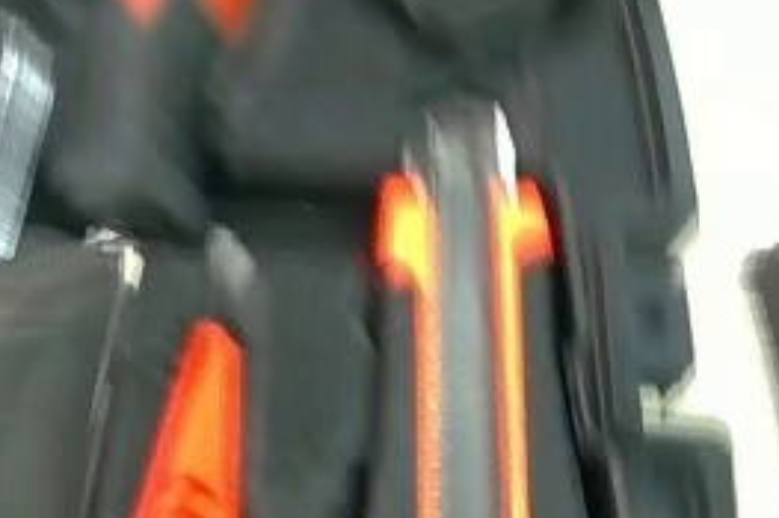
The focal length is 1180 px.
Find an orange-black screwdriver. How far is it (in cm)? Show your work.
Position in the image: (173, 10)
Opposite edges: (88, 25), (218, 55)
Size in pixels = √((218 − 88)² + (55 − 25)²) = 133 px
Actual size ≈ 2.6 cm
Depth = focal length × actual size ÷ size in pixels = 1180 × 2.6 ÷ 133 = 23.1 cm
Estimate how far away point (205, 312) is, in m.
0.188
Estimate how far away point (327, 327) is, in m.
0.186
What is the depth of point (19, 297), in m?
0.086
